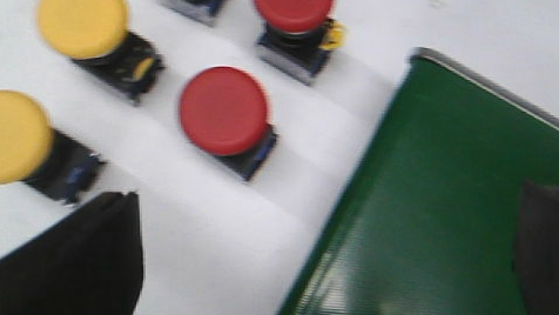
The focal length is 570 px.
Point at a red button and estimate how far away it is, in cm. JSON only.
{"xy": [222, 102], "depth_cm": 23.8}
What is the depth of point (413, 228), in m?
0.235
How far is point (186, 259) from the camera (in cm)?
28.8
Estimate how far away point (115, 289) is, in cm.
9.9
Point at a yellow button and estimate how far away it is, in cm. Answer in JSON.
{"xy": [2, 134], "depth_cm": 22.8}
